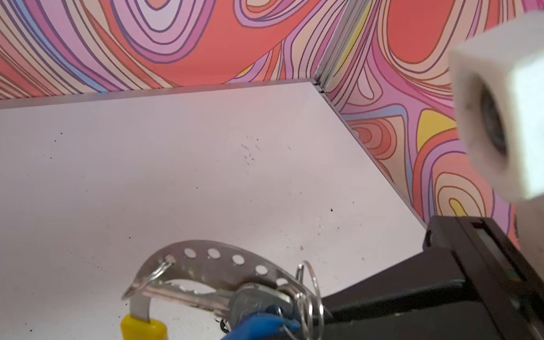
Prompt: From the spot at pixel (219, 88), how far is the spot at pixel (443, 211) (cm)? Number only.
Response: 59.0

Prompt: Judging by depth only, is the spot at pixel (169, 93) nearer to the viewer than the spot at pixel (136, 187)? Yes or no?
Response: No.

Prompt: Tell me the distance between the camera and the spot at pixel (116, 71). Measure in cm. Number only.
Response: 63.1

